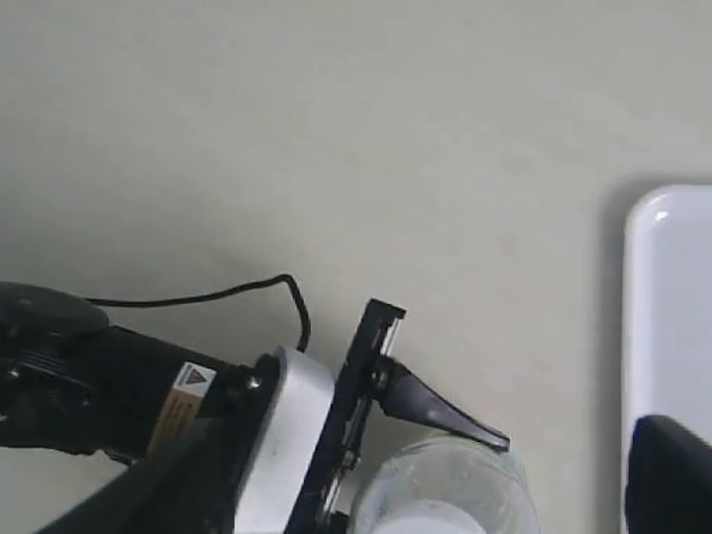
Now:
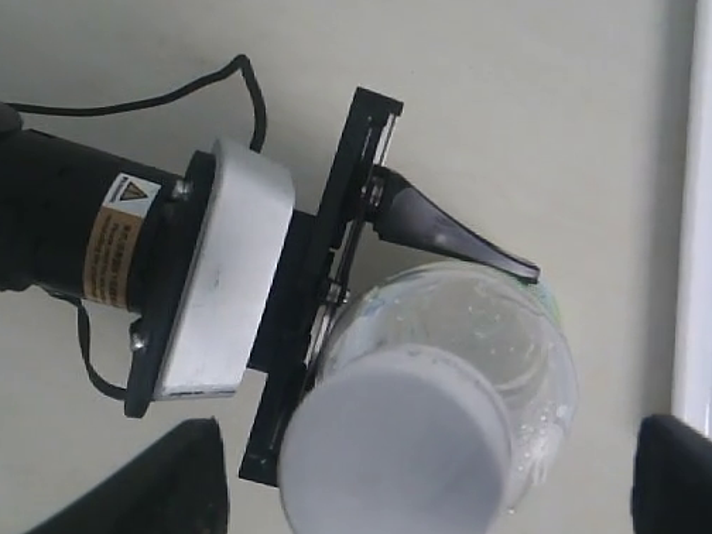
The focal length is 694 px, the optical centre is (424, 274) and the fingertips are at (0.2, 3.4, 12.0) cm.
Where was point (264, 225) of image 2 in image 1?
[312, 410]
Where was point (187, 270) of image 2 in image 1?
[252, 443]
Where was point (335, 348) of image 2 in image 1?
[366, 501]
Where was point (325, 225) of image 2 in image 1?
[342, 402]
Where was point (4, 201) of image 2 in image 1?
[96, 383]
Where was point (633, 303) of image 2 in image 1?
[584, 469]
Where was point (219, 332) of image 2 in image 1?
[273, 491]
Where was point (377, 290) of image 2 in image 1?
[394, 460]
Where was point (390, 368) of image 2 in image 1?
[420, 515]
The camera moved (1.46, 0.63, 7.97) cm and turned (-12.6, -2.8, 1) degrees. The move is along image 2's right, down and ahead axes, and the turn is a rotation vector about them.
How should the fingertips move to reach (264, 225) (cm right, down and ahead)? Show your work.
Match in image 1: (312, 410)
Lens distortion: small
With the camera's turn undone = (312, 410) rotated by (12.6, 2.8, -1) degrees = (349, 257)
Disparity in x = 349 - 264 = 85 px
Pixels from centre = 349 - 424 = -75 px
Depth = (focal length · move right - pixels from centre · move ahead) / disparity = (694 · 1.46 - (-75) · 7.97) / 85 = (1013.24 - (-597.75)) / 85 = 1610.99 / 85 = 19.0 cm
Right of the camera = (x - centre x) · depth / focal length = (264 - 424) · 19.0 / 694 = -4.4 cm
Down from the camera = (y - centre y) · depth / focal length = (225 - 274) · 19.0 / 694 = -1.3 cm
Offset = (right, down, depth) - fingertips = (-4.4, -1.3, 19.0) - (0.2, 3.4, 12.0) = (-4.6, -4.7, 7.0) cm
Between the fingers? no
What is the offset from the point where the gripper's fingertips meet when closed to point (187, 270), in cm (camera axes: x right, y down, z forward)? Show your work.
Match in image 1: (252, 443)
Lens distortion: small
With the camera's turn undone = (252, 443) rotated by (12.6, 2.8, -1) degrees = (294, 289)
Disparity in x = 294 - 187 = 107 px
Pixels from centre = 294 - 424 = -130 px
Depth = (focal length · move right - pixels from centre · move ahead) / disparity = (694 · 1.46 - (-130) · 7.97) / 107 = (1013.24 - (-1036.1)) / 107 = 2049.34 / 107 = 19.2 cm
Right of the camera = (x - centre x) · depth / focal length = (187 - 424) · 19.2 / 694 = -6.6 cm
Down from the camera = (y - centre y) · depth / focal length = (270 - 274) · 19.2 / 694 = -0.1 cm
Offset = (right, down, depth) - fingertips = (-6.6, -0.1, 19.2) - (0.2, 3.4, 12.0) = (-6.8, -3.5, 7.2) cm
Between the fingers? no
